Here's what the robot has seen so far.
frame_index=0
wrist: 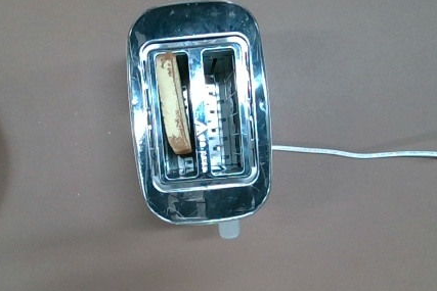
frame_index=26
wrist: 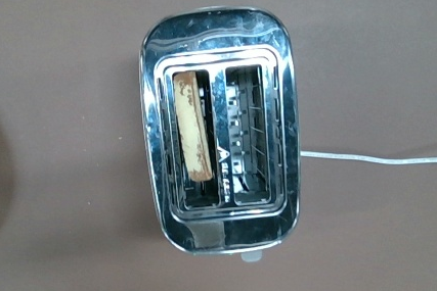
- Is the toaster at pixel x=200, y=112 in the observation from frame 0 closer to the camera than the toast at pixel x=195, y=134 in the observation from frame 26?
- No
